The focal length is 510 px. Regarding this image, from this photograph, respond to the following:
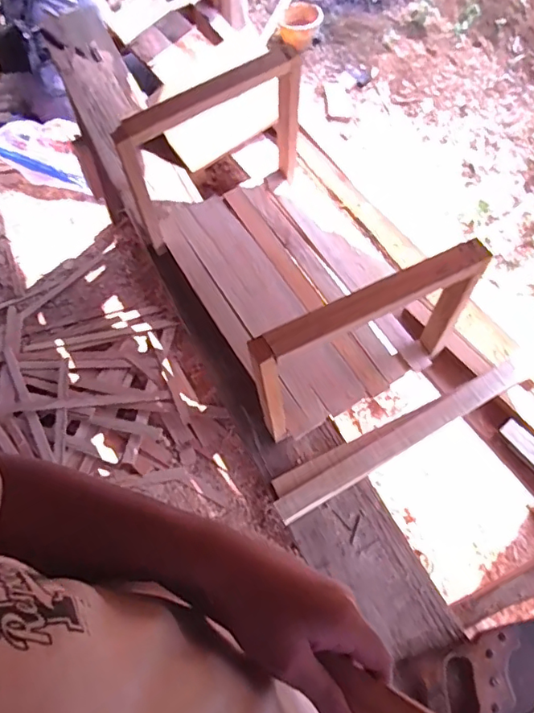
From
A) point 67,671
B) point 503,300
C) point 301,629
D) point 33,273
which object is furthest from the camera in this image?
point 503,300

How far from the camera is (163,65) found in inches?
49.57

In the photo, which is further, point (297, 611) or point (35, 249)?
point (35, 249)

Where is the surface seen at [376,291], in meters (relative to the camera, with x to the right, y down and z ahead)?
(0.137, -0.081, 0.641)

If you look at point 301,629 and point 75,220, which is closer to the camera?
point 301,629

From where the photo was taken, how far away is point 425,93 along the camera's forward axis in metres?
2.516

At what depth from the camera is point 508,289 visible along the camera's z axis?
2.354 m

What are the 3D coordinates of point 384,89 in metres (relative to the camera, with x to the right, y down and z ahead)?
(0.581, -1.315, 2.532)

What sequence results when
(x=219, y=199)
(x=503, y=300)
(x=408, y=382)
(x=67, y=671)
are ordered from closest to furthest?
1. (x=67, y=671)
2. (x=219, y=199)
3. (x=408, y=382)
4. (x=503, y=300)

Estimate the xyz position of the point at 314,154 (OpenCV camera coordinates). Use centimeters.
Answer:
(10.0, -42.2, 107.7)

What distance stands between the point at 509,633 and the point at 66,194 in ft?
6.405

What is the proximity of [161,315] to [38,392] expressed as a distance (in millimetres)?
449

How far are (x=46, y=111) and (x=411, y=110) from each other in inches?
65.31

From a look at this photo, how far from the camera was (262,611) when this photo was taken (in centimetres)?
37.3

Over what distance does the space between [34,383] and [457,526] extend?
4.219 feet

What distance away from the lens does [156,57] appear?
1.267 meters

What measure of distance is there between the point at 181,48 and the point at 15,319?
1.010 m

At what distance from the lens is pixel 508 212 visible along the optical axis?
93.27 inches

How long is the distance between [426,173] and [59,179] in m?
1.654

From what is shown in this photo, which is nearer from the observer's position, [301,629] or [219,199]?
[301,629]

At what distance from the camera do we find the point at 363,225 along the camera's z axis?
1061 mm

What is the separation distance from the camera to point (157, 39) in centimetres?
129.6

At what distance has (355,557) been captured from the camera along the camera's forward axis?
0.784m
